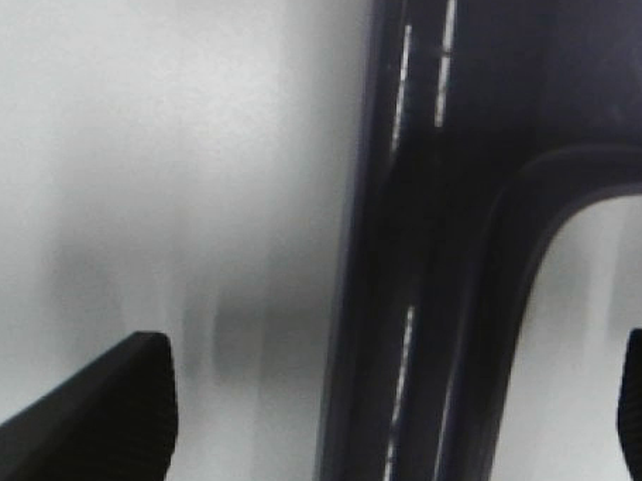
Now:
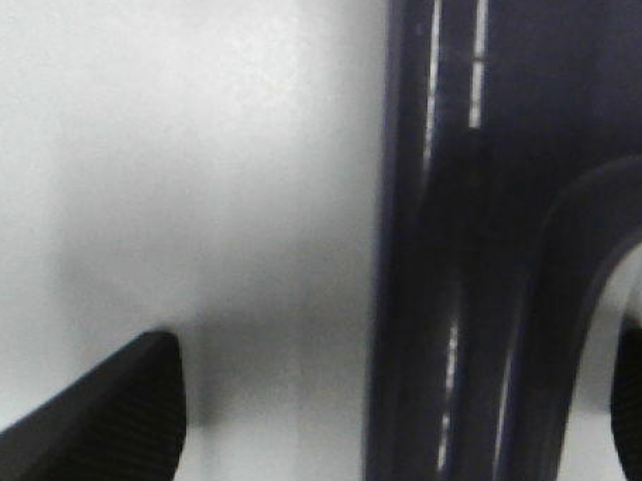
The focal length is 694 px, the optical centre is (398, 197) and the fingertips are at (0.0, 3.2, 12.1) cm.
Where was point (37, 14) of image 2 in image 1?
[35, 13]
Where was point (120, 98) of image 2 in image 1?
[112, 98]
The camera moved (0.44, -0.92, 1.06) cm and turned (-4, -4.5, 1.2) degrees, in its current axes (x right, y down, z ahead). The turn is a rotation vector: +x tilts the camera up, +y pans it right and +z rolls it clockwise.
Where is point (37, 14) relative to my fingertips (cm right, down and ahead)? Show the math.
Same point in image 1: (35, 13)
Lens distortion: small
Without the rotation = (35, 13) rotated by (4, 4.5, -1.2) degrees = (91, -25)
Parallax in x = 91 - 37 = 54 px
Pixels from centre = 91 - 398 = -307 px
Depth = (focal length × move right - pixels from centre × move ahead) / parallax = (694 × 0.44 - (-307) × 1.06) / 54 = (305.36 - (-325.42)) / 54 = 630.78 / 54 = 11.7 cm
Right of the camera = (x - centre x) × depth / focal length = (37 - 398) × 11.7 / 694 = -6.1 cm
Down from the camera = (y - centre y) × depth / focal length = (14 - 197) × 11.7 / 694 = -3.1 cm
From the fingertips = (right, down, depth) - fingertips = (-6.1, -3.1, 11.7) - (0.0, 3.2, 12.1) = (-6.1, -6.3, -0.4) cm
Between the fingers? no
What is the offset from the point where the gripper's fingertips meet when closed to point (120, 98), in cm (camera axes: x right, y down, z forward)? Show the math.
Same point in image 1: (112, 98)
Lens distortion: small
Without the rotation = (112, 98) rotated by (4, 4.5, -1.2) degrees = (168, 57)
Parallax in x = 168 - 120 = 48 px
Pixels from centre = 168 - 398 = -230 px
Depth = (focal length × move right - pixels from centre × move ahead) / parallax = (694 × 0.44 - (-230) × 1.06) / 48 = (305.36 - (-243.8)) / 48 = 549.16 / 48 = 11.4 cm
Right of the camera = (x - centre x) × depth / focal length = (120 - 398) × 11.4 / 694 = -4.6 cm
Down from the camera = (y - centre y) × depth / focal length = (98 - 197) × 11.4 / 694 = -1.6 cm
From the fingertips = (right, down, depth) - fingertips = (-4.6, -1.6, 11.4) - (0.0, 3.2, 12.1) = (-4.6, -4.8, -0.7) cm
Between the fingers? no
